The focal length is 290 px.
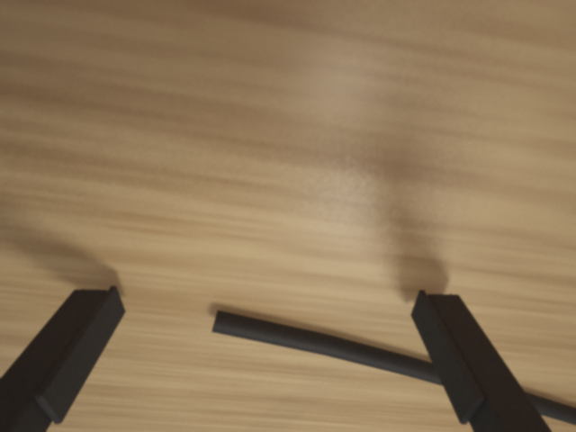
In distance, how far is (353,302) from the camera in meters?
0.096

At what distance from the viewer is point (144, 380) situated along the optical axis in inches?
4.69

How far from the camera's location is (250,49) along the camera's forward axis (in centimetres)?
5.9

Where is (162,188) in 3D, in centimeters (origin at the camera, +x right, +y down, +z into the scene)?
(-3.2, -0.7, 7.5)

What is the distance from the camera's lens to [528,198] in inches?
3.02

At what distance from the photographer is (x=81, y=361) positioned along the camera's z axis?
0.234 ft

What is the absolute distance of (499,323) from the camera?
10.2 cm

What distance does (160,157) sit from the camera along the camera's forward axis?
0.071 meters

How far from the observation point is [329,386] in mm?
122

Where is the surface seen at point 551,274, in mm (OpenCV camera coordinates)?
(81, 18, 90)

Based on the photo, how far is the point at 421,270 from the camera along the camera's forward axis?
8.9 cm

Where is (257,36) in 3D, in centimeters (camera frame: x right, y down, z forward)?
(-0.6, -3.5, 5.8)
